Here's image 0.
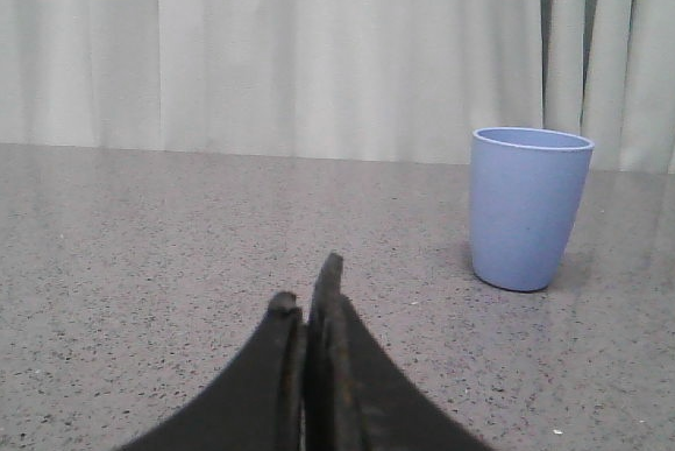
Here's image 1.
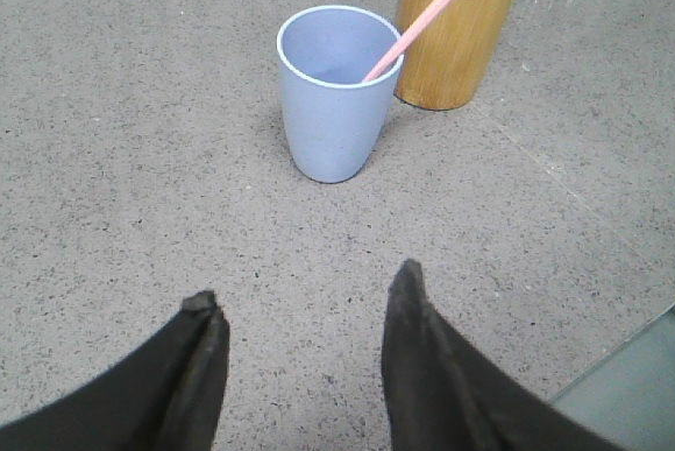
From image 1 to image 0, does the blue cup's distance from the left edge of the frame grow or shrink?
Grow.
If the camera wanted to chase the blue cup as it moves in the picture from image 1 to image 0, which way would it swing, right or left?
Right.
